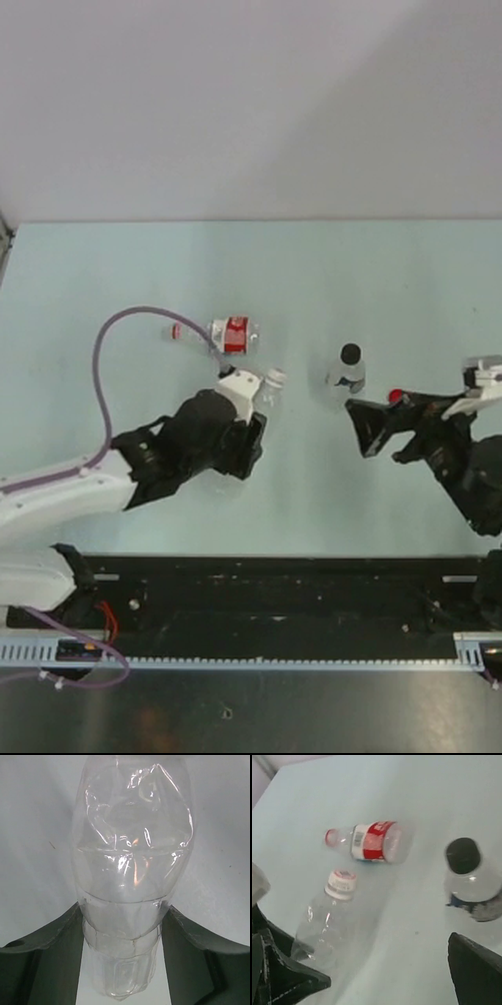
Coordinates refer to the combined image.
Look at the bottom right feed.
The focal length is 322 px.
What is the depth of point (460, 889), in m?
0.301
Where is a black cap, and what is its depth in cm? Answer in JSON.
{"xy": [464, 852], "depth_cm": 27.9}
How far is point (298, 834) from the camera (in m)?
0.702
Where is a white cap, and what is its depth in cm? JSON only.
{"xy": [341, 881], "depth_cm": 32.6}
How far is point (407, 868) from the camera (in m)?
0.507
